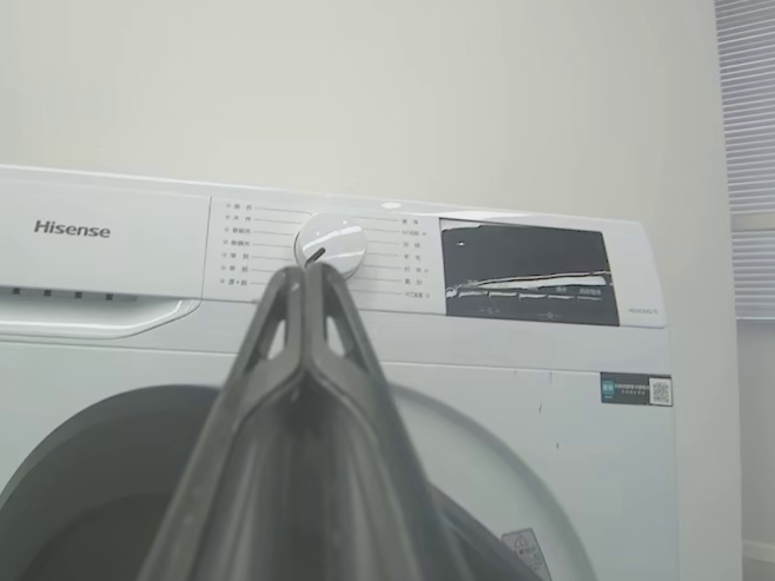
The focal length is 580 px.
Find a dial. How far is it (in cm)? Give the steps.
Pixel: (330, 242)
Edge pixels: (296, 233), (366, 252)
Apparent size = √((366 − 296)² + (252 − 233)²) = 73 px
Actual size ≈ 6.2 cm
Distance = focal length × actual size / apparent size = 580 × 6.2 / 73 = 49.3 cm
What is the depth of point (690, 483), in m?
1.158
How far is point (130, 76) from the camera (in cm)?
101.9
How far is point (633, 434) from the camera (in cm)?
49.0
